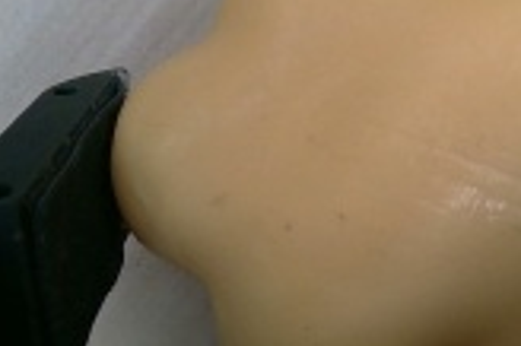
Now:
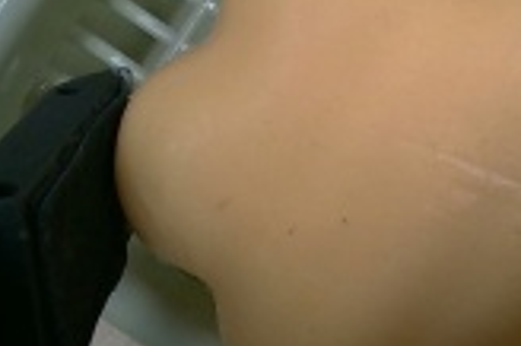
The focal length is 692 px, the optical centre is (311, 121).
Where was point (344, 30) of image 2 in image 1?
moved
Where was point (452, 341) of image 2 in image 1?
moved
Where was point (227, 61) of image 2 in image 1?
moved
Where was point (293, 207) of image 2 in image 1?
moved
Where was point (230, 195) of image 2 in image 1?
moved
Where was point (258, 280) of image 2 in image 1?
moved
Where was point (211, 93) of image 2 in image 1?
moved
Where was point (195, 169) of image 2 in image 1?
moved
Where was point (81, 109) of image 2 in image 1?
on the gripper
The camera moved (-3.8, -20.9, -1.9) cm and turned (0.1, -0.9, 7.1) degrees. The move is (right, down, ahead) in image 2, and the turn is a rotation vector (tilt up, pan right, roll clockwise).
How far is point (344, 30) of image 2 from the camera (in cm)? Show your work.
Same point in image 1: it moved, so can't triangulate
Estimated depth ≈ 8.0 cm
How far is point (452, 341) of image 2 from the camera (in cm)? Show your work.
Same point in image 1: it moved, so can't triangulate
Estimated depth ≈ 7.9 cm
